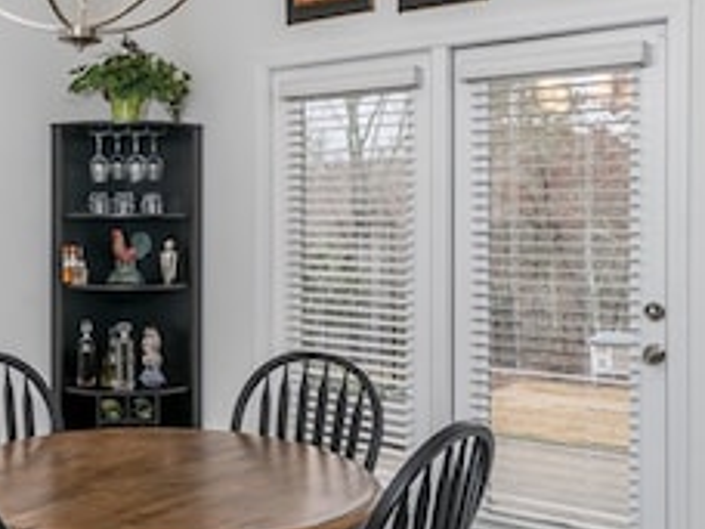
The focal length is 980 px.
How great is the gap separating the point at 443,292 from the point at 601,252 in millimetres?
570

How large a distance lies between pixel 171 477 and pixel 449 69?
2090 mm

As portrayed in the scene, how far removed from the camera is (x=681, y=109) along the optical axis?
3450 mm

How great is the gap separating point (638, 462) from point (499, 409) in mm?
478

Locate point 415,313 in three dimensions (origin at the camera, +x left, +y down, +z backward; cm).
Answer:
(-22, 19, -393)

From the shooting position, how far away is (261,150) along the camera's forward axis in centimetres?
422

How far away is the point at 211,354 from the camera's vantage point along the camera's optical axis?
14.4 ft

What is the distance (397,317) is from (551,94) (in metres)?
1.00

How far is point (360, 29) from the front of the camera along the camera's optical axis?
13.1ft

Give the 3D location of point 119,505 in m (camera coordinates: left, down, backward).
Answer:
(0.51, 0.53, -2.10)

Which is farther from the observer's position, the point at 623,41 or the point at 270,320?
the point at 270,320

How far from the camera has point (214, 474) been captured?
7.94 ft

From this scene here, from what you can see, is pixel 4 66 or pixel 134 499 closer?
pixel 134 499

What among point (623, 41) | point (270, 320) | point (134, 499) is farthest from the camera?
point (270, 320)

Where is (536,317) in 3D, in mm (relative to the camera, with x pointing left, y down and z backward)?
(-617, 182, -3749)

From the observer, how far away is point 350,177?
161 inches

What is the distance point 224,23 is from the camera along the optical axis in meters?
4.29

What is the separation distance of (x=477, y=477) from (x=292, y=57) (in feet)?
8.19

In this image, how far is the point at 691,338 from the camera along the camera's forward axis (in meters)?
3.49

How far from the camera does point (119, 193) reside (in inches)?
165

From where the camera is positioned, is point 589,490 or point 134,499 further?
point 589,490

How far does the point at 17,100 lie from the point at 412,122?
1626mm

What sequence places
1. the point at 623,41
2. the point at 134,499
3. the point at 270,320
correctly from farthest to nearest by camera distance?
the point at 270,320
the point at 623,41
the point at 134,499
